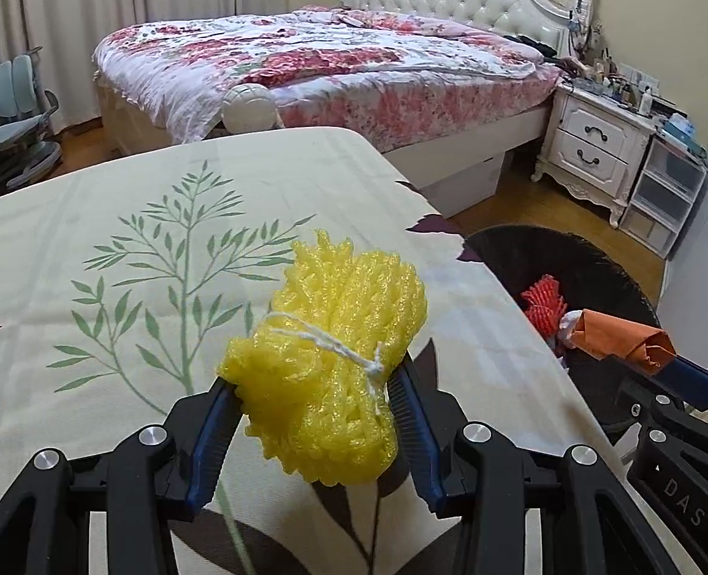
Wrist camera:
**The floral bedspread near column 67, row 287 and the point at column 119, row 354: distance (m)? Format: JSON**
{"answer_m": 0.083}

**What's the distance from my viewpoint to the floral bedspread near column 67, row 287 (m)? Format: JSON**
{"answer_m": 0.206}

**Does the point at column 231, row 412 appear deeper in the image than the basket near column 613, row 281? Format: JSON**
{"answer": false}

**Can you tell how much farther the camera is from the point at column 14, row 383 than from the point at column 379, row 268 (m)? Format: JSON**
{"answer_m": 0.033}

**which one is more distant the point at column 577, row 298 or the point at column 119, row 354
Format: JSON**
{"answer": "point at column 577, row 298"}

